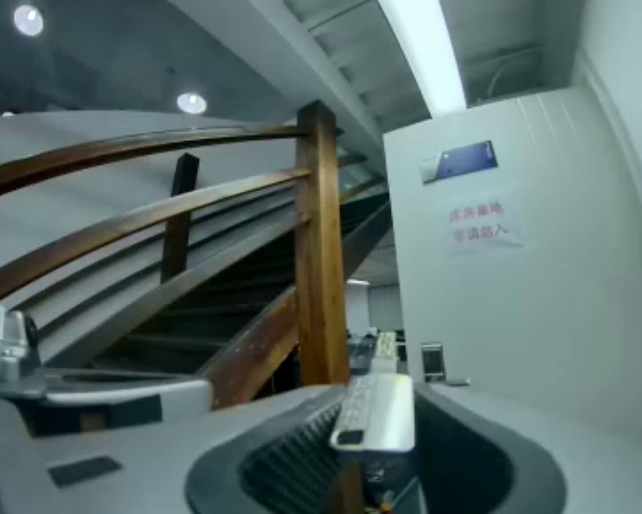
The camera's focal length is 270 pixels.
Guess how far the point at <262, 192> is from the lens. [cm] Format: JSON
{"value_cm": 285.4}
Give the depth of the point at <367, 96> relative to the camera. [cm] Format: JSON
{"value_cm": 148.5}
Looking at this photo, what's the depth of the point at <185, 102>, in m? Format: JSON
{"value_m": 2.050}
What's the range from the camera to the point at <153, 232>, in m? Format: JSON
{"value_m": 1.967}
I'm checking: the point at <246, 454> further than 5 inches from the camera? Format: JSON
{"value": false}
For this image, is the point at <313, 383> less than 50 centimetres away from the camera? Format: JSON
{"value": false}
